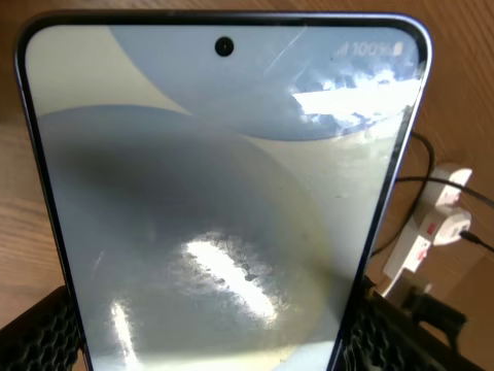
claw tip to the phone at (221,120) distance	6 centimeters
